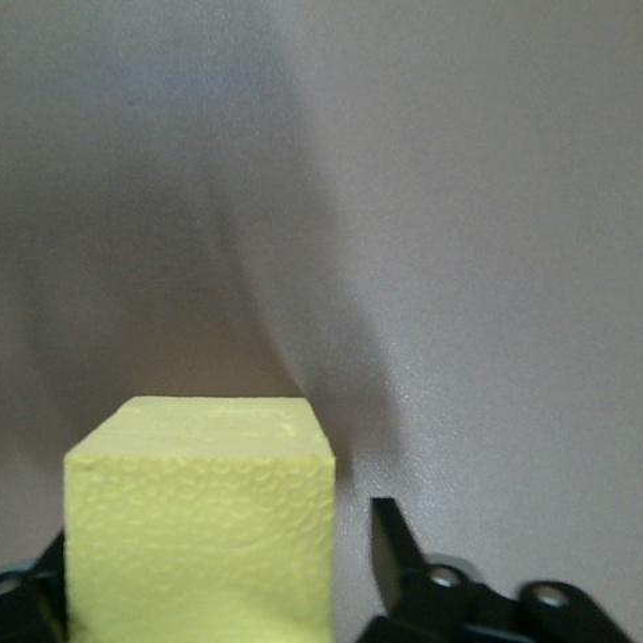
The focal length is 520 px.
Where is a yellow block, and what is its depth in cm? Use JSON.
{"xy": [198, 523], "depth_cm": 10.4}
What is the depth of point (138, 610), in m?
0.105
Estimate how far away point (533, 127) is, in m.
0.168
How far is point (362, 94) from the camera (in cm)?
16.6
